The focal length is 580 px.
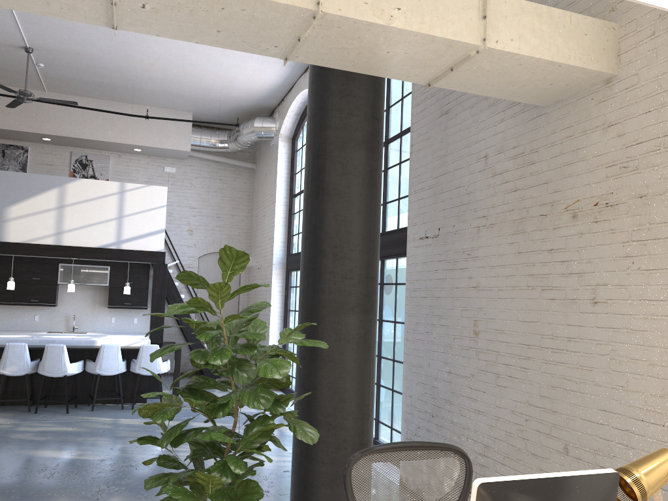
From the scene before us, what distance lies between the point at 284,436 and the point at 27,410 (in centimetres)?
375

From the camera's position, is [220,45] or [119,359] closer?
[220,45]

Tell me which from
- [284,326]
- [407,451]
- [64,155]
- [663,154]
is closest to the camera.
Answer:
[407,451]

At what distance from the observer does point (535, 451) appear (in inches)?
144

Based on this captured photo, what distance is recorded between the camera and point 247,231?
12.9m

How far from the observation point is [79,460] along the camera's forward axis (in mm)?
5766

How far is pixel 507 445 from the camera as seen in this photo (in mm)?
3934

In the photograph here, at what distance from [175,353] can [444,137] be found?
559 cm

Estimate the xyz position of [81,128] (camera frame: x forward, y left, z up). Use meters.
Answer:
(11.12, 4.86, 2.51)

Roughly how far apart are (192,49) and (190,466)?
6.13 meters

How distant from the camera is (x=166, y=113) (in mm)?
11673

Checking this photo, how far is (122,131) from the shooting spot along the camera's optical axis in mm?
11375

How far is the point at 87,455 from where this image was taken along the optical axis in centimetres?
596

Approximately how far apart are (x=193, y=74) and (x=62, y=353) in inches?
196

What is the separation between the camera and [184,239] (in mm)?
12476

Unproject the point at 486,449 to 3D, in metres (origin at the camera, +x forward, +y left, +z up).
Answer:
(4.16, -1.09, -1.36)

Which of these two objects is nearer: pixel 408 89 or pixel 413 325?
pixel 413 325

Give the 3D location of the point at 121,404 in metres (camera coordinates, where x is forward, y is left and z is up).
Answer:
(8.36, 3.07, -2.09)

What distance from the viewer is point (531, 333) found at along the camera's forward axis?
3.77m

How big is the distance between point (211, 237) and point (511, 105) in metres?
9.43

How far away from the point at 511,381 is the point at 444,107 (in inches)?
95.5

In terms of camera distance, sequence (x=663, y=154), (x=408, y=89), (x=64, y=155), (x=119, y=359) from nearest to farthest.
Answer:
1. (x=663, y=154)
2. (x=408, y=89)
3. (x=119, y=359)
4. (x=64, y=155)

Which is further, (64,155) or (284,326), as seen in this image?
(64,155)
